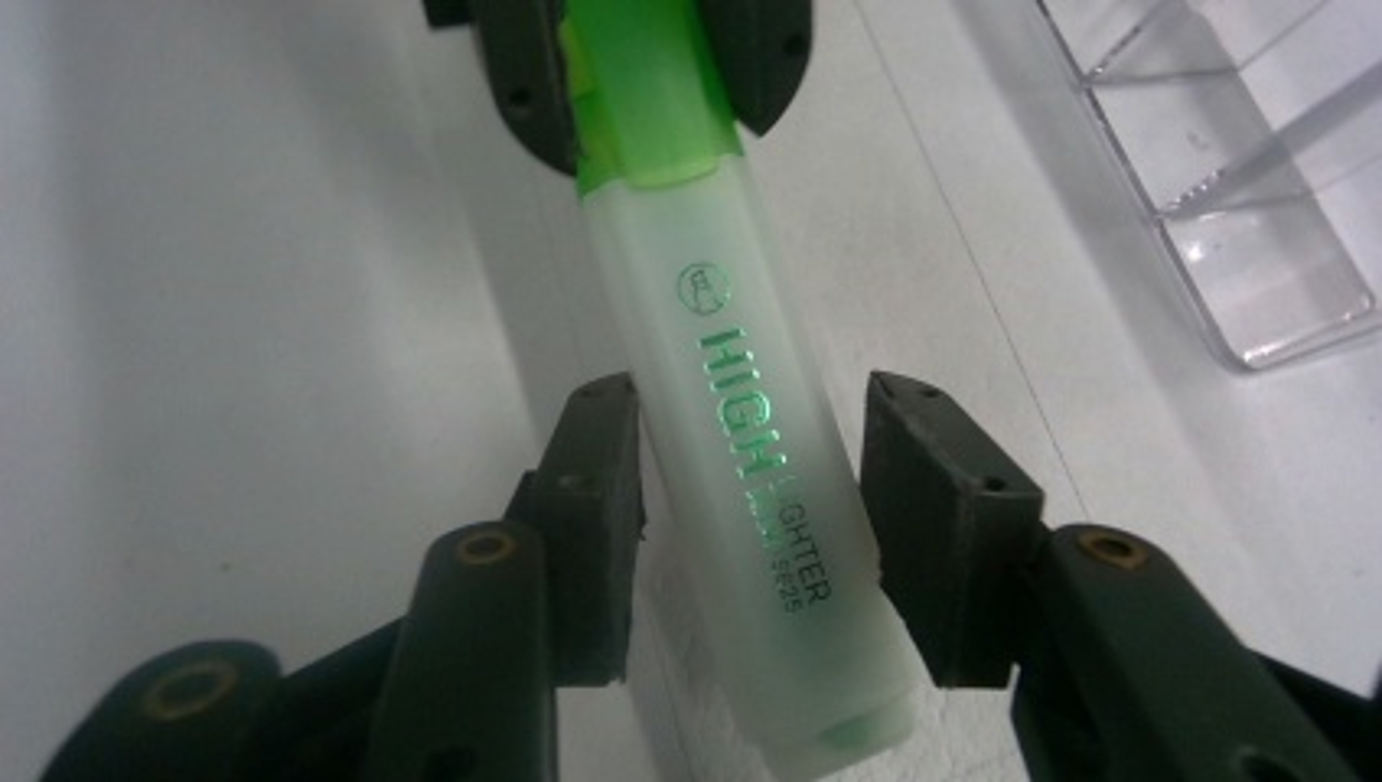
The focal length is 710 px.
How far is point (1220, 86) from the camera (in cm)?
19.9
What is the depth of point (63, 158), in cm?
12.4
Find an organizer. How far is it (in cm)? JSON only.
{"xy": [1240, 180], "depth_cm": 18.6}
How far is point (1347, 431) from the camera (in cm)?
16.9
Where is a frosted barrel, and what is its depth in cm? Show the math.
Location: (735, 441)
Edge pixels: (669, 494), (836, 437)
Size in pixels = sqrt((836 - 669)^2 + (494 - 437)^2) = 176 px
Actual size: about 2.1 cm
Depth = focal length * actual size / size in pixels = 710 * 2.1 / 176 = 8.5 cm
